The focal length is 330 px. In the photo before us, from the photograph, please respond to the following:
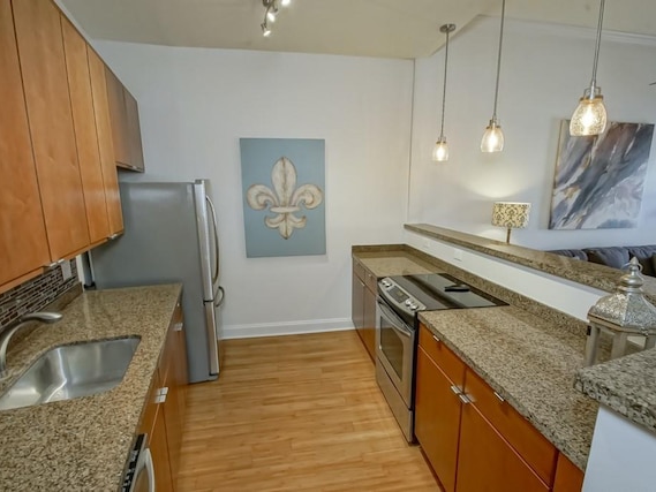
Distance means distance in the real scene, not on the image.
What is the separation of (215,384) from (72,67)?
7.48ft

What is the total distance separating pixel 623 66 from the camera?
3472 millimetres

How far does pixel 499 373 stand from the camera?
1.18 m

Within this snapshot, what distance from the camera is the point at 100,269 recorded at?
240cm

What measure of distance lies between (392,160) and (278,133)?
3.92ft

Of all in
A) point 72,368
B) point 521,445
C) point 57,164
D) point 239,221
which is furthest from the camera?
point 239,221

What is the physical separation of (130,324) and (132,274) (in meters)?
0.78

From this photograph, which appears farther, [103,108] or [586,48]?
[586,48]

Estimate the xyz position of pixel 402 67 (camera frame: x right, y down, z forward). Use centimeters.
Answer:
(76, -179, 322)

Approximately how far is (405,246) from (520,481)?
2.60m

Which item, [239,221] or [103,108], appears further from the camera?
[239,221]

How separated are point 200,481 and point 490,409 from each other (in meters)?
1.62

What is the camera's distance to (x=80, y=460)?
0.90m

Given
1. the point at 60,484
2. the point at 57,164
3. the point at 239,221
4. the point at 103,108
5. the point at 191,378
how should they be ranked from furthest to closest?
the point at 239,221
the point at 191,378
the point at 103,108
the point at 57,164
the point at 60,484

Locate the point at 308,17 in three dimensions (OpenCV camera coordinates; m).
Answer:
(-0.14, -1.67, 2.39)

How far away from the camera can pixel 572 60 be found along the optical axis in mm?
3324

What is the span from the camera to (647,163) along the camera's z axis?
3.68 m

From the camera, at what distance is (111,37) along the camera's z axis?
109 inches

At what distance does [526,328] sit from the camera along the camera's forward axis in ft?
5.13

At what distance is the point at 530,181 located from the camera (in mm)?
3511

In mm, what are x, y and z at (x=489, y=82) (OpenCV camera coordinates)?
(1629, -1647, 3191)

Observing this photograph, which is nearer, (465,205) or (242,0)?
(242,0)

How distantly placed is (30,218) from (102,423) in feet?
2.34
